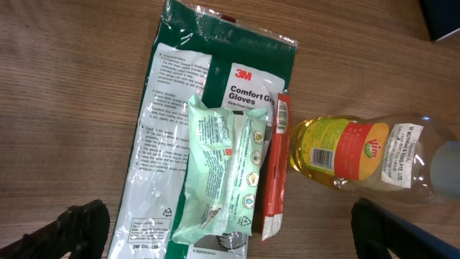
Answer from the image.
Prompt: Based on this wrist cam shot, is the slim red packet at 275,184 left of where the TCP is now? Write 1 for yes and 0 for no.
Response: 0

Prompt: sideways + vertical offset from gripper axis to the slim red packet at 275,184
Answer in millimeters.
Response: right by 44, down by 77

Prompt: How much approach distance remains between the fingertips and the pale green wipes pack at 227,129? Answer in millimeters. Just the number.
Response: 104

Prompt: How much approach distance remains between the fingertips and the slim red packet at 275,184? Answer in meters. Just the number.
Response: 0.112

